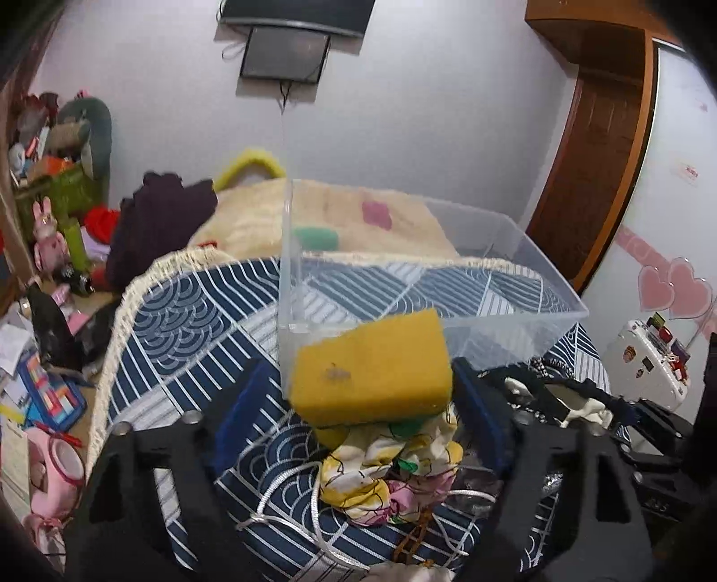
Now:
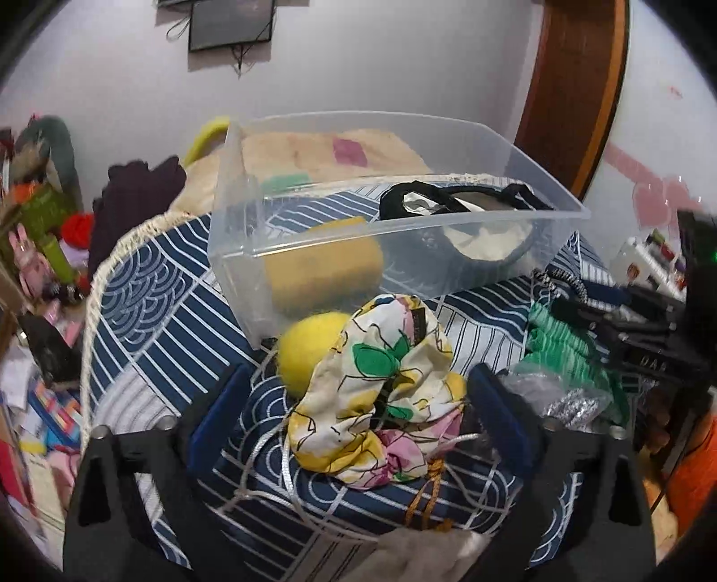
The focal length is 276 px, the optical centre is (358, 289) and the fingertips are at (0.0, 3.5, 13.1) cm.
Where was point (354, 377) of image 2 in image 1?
[387, 436]
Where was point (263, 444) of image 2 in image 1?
[282, 480]
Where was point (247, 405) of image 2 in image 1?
[271, 443]
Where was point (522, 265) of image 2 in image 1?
[522, 353]
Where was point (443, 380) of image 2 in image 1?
[445, 446]
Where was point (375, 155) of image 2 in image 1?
[399, 219]
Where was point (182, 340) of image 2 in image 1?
[215, 376]
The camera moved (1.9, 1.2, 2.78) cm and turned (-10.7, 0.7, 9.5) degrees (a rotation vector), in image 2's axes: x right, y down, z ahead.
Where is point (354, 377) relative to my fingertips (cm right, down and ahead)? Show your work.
In image 1: (387, 436)
Lens distortion: too large to triangulate
Depth by eye ≈ 9.3 cm
Right of the camera = (x − centre x) × depth ÷ focal length = (354 − 358) × 9.3 ÷ 276 = -0.1 cm
Down from the camera = (y − centre y) × depth ÷ focal length = (377 − 289) × 9.3 ÷ 276 = 3.0 cm
Offset = (right, down, depth) − fingertips = (-0.1, 3.0, 9.3) − (0.0, 3.5, 13.1) = (-0.1, -0.5, -3.8) cm
Would the fingertips close on that exact spot? maybe
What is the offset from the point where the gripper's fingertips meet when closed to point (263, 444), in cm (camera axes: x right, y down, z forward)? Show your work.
In image 1: (282, 480)
Lens distortion: too large to triangulate
Depth by eye ≈ 11.4 cm
Right of the camera ≈ -4.7 cm
Down from the camera ≈ 7.6 cm
Offset = (right, down, depth) − fingertips = (-4.7, 7.6, 11.4) − (0.0, 3.5, 13.1) = (-4.7, 4.1, -1.7) cm
Would the fingertips close on that exact spot? no
